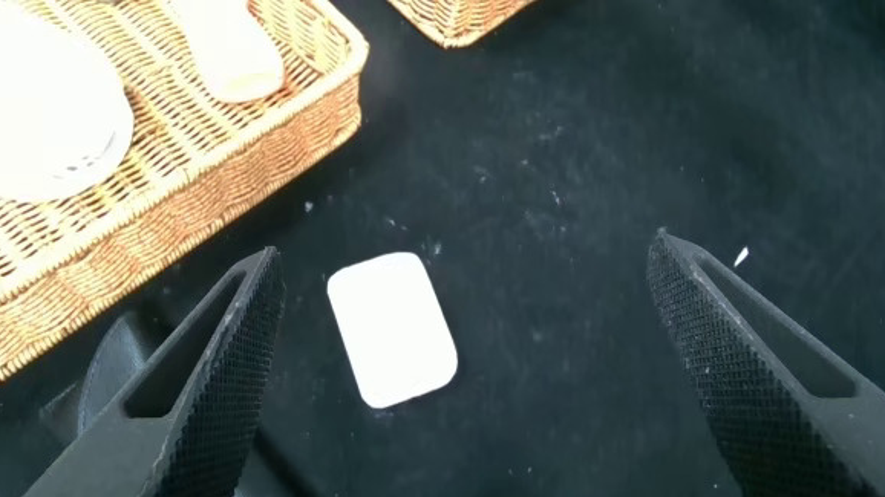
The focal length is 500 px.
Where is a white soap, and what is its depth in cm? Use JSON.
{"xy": [395, 334], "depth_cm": 28.6}
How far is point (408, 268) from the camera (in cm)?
30.2
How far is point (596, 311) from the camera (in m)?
0.335
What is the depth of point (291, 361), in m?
0.292
